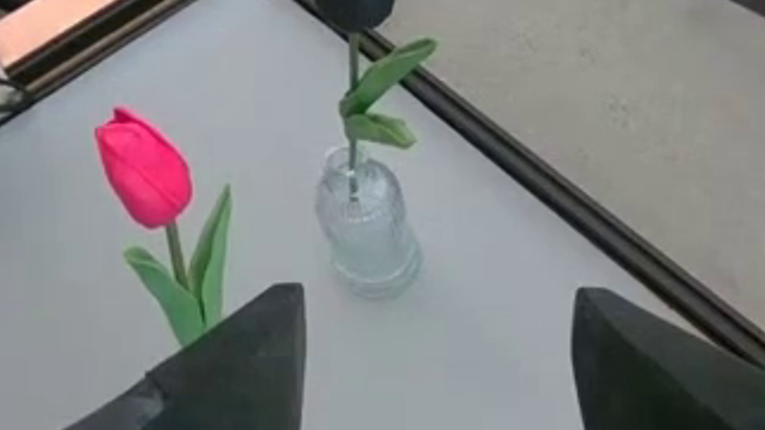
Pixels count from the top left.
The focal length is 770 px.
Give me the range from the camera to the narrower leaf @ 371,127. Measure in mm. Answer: About 401 mm
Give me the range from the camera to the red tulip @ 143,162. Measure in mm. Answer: About 279 mm
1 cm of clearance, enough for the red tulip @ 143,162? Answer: No
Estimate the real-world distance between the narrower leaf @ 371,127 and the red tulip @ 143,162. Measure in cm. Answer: About 14.9 cm
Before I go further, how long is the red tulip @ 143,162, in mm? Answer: About 45 mm
